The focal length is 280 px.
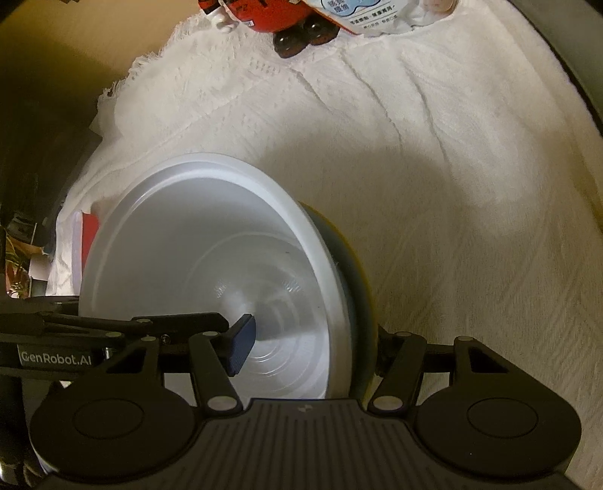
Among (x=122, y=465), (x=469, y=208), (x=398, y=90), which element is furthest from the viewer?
(x=398, y=90)

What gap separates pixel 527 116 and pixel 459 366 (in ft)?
0.583

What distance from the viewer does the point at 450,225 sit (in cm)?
15.5

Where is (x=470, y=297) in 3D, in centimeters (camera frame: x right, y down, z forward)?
(9.2, 2.3, 14.0)

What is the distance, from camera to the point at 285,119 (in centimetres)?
24.8

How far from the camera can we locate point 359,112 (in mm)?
207

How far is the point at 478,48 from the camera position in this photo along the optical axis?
0.155m

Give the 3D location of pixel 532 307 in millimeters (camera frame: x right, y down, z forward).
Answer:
(125, 28, 119)

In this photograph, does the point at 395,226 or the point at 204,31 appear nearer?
the point at 395,226

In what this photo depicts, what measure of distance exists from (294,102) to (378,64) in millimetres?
90

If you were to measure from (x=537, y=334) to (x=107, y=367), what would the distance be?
0.634ft

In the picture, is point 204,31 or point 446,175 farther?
point 204,31

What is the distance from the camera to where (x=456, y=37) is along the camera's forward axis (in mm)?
166

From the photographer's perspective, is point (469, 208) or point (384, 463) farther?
point (469, 208)

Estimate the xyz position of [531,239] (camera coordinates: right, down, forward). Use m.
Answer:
(0.129, -0.011, 0.125)

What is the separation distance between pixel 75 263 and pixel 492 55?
2.131ft

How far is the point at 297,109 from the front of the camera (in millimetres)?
243

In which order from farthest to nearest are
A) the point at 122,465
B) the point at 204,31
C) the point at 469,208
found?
the point at 204,31 → the point at 469,208 → the point at 122,465

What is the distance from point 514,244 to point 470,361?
96 mm

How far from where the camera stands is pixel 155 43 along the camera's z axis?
0.318 metres

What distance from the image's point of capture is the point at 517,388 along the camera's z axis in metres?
0.052

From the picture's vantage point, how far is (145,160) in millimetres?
400

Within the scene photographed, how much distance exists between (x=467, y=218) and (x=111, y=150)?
1.918 feet
